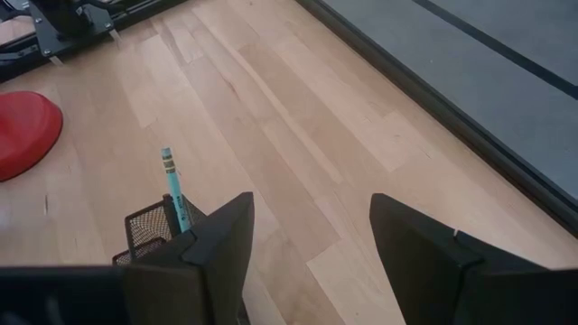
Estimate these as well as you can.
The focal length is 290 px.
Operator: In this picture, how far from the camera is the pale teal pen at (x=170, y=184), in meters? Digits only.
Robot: 0.242
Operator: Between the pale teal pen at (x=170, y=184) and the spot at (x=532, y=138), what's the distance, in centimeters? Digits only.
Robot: 161.6
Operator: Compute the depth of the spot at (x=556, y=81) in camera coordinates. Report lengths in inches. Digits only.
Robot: 56.8
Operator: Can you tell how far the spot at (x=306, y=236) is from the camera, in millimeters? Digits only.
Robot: 324
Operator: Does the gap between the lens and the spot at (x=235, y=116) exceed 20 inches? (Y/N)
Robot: N
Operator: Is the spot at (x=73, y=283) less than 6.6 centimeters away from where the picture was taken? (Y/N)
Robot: Y
